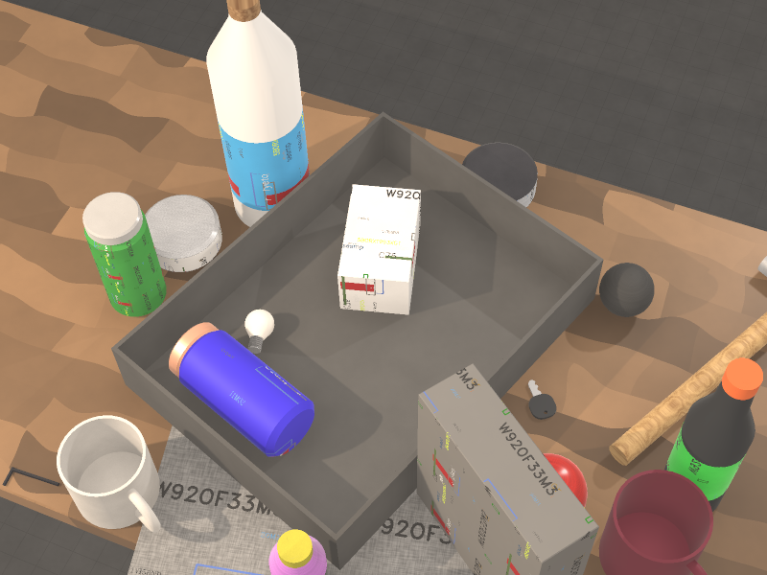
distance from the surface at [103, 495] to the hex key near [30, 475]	13 cm
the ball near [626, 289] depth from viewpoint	128 cm
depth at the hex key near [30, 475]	123 cm
